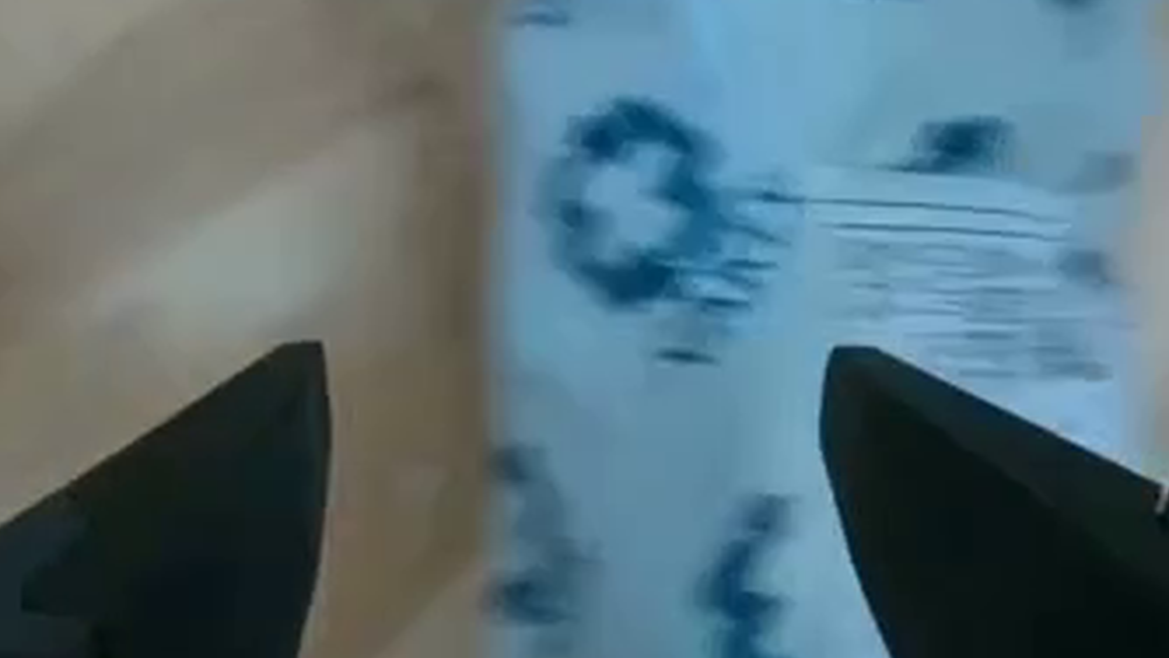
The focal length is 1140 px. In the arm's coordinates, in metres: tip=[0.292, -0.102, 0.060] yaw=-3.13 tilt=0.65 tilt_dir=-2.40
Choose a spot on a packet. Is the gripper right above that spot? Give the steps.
Packet: pixel (820, 257)
Spot straight below the gripper: (332, 355)
Gap right in the image ≈ 0.044 m
Gap up in the image ≈ 0.013 m
Image right, in the arm's axes = (cos(yaw), sin(yaw)) = (cos(-3.13), sin(-3.13)) = (-1.000, -0.012)
Image up, in the arm's axes = (-sin(yaw), cos(yaw)) = (0.012, -1.000)
Move = gap right × image right + gap up × image up = 0.044 × (-1.000, -0.012) + 0.013 × (0.012, -1.000) = (-0.044, -0.014) m
Goal = tip + move = (0.292, -0.102) + (-0.044, -0.014) = (0.248, -0.116) m
Distance to move = √((-0.044)² + (-0.014)²) = 0.046 m
Lined up (within 0.02 m)? 0.046 ≥ 0.02, so no
